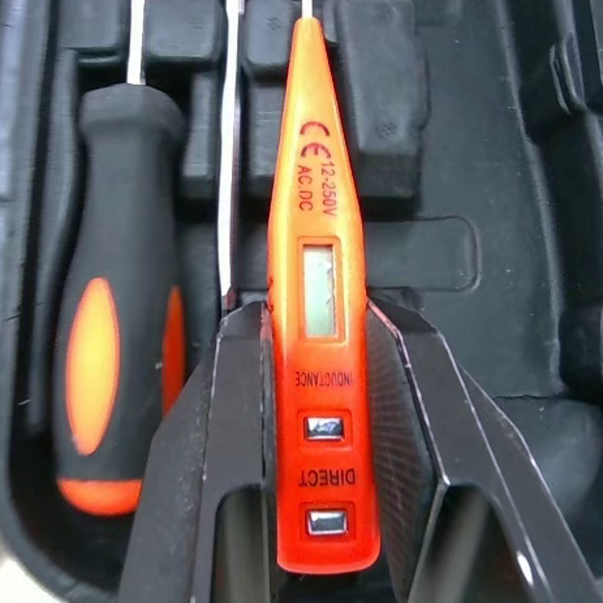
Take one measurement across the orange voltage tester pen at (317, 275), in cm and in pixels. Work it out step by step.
Actual span ~ 1.7 cm
Edges: (270, 277), (365, 274)
Span in pixels = sqrt((365 - 270)**2 + (277 - 274)**2) = 95 px
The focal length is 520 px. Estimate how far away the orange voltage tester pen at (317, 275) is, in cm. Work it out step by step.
Depth = focal length * actual span / span in pixels = 520 * 1.7 / 95 = 9.3 cm
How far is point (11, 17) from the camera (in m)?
0.115
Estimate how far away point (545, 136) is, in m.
0.128
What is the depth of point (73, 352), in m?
0.096
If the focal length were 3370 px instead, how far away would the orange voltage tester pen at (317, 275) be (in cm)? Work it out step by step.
Depth = focal length * actual span / span in pixels = 3370 * 1.7 / 95 = 60.3 cm
